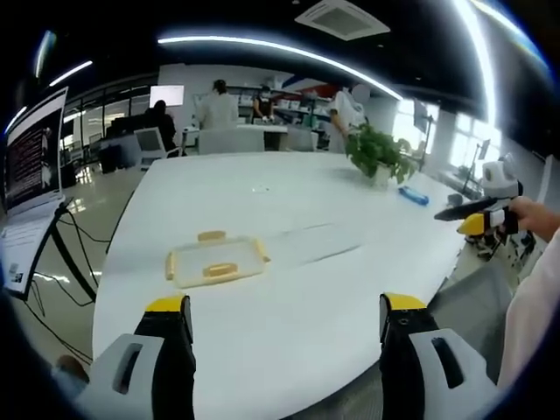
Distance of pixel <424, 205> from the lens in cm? About 74.3cm
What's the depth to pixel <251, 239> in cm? About 40.4cm
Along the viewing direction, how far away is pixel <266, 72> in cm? About 422.7cm
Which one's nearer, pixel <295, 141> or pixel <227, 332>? Pixel <227, 332>
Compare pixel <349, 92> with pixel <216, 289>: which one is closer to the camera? Pixel <216, 289>
